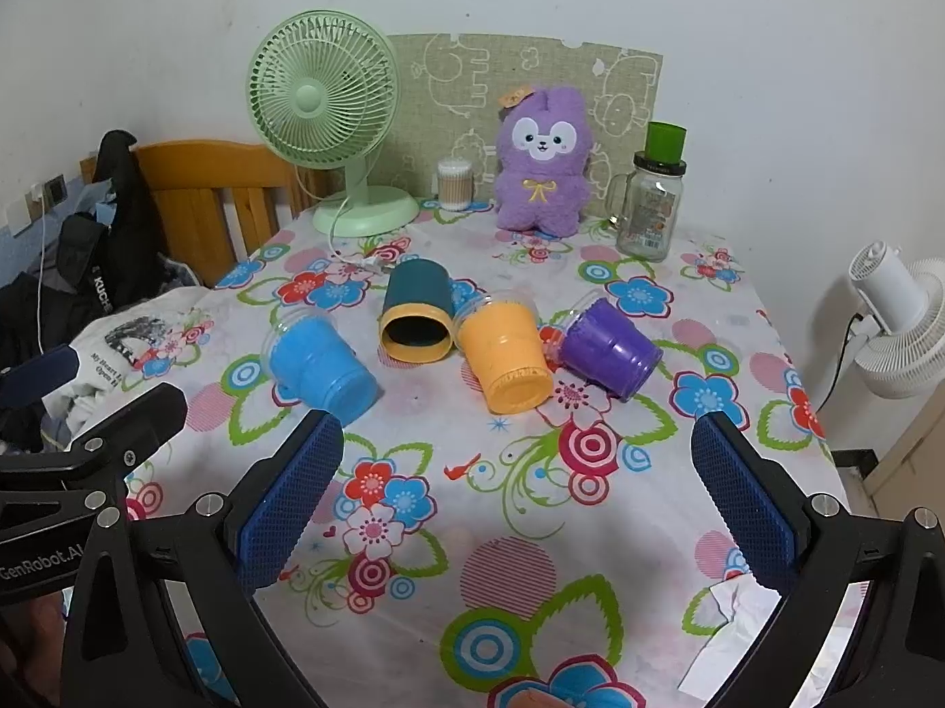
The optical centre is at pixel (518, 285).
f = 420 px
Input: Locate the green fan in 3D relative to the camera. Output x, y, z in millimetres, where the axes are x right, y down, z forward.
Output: (-231, -269, 418)
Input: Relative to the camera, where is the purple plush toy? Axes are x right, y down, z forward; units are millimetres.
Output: (40, -218, 567)
